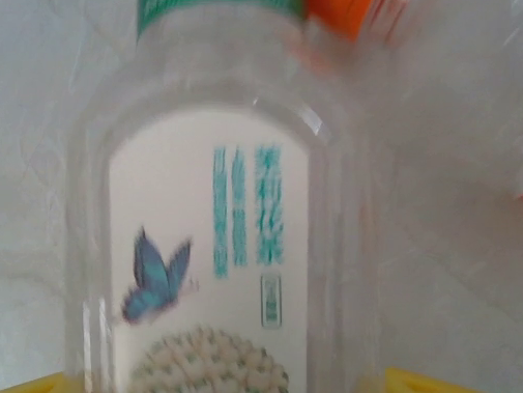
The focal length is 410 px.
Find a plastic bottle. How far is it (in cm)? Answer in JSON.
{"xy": [224, 365], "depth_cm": 6.2}
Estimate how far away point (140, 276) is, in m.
0.064
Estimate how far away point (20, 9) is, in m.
0.133
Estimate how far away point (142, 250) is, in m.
0.064
